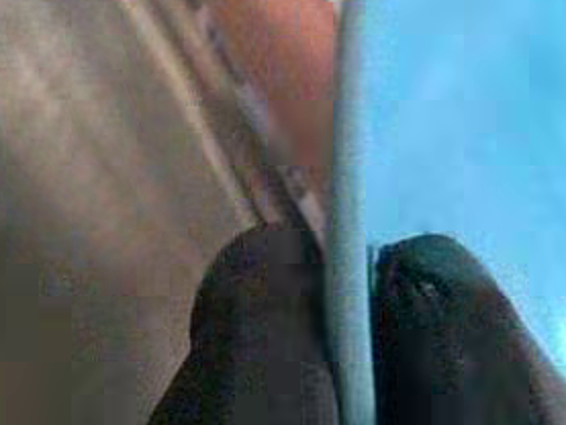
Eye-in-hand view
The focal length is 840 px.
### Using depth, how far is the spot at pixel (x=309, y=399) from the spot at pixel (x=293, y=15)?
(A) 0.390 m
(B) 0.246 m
(B)

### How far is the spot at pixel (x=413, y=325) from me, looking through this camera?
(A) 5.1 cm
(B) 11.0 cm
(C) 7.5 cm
(C)

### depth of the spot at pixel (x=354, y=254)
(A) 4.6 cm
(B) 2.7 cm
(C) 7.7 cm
(C)

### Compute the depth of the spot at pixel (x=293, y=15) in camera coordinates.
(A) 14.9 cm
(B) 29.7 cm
(B)

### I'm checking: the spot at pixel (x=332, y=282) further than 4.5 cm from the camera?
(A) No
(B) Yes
(B)

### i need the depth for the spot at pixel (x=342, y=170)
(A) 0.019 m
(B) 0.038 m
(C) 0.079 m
(C)

